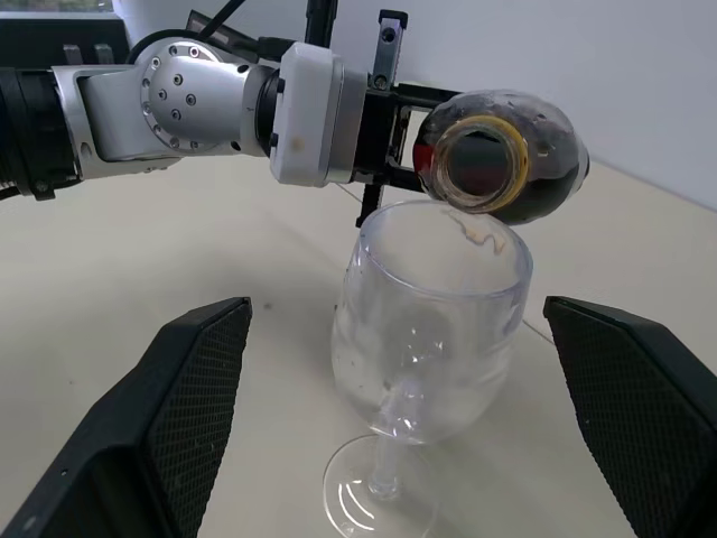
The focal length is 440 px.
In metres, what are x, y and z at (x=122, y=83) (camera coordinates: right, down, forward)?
(-0.125, -0.101, 0.237)

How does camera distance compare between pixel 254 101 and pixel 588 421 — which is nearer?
pixel 588 421

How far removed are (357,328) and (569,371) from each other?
84mm

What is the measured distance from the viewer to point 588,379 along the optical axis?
8.5 centimetres

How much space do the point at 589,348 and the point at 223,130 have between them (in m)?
0.21

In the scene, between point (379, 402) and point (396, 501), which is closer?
point (379, 402)

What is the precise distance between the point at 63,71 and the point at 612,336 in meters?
0.28

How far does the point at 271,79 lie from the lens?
0.23 meters

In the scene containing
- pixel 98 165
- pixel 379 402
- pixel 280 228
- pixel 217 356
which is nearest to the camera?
pixel 217 356

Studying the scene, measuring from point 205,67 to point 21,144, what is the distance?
10.3cm

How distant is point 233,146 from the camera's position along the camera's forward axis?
0.25 m

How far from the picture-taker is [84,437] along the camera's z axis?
0.06 m

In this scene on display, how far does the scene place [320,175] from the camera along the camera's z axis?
192 mm

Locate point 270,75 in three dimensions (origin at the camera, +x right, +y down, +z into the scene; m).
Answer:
(-0.043, -0.102, 0.231)

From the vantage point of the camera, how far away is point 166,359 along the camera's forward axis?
0.227 feet

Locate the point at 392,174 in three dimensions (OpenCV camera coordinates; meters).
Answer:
(0.019, -0.046, 0.213)

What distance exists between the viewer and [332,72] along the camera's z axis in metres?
0.17

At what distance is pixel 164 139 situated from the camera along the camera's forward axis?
0.24 meters

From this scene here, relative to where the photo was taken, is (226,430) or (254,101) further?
(254,101)

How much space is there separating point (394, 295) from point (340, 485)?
0.16 m

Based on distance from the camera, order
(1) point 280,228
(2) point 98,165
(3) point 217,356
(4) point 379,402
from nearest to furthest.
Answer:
(3) point 217,356 → (4) point 379,402 → (2) point 98,165 → (1) point 280,228

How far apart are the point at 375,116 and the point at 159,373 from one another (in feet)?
0.52

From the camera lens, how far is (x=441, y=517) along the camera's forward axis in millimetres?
248
